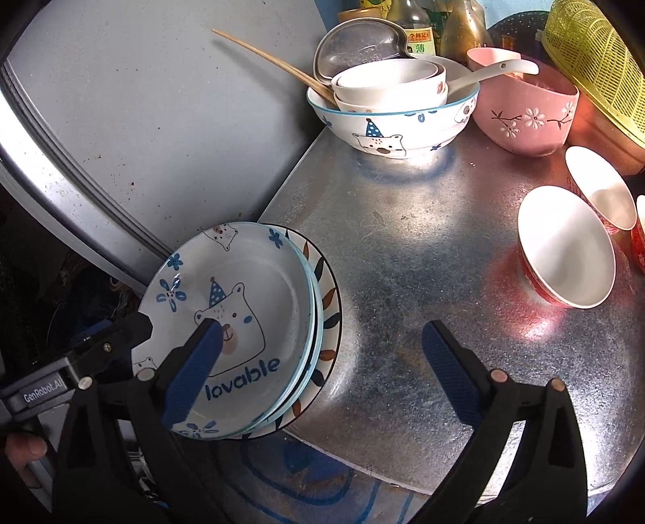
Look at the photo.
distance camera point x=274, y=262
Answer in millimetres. around 204 mm
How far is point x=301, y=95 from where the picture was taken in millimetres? around 356 mm
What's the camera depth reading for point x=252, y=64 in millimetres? around 256 mm
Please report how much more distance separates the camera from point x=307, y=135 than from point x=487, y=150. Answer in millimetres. around 165 mm
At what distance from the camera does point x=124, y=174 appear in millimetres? around 181 mm
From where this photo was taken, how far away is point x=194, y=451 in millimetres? around 172 mm
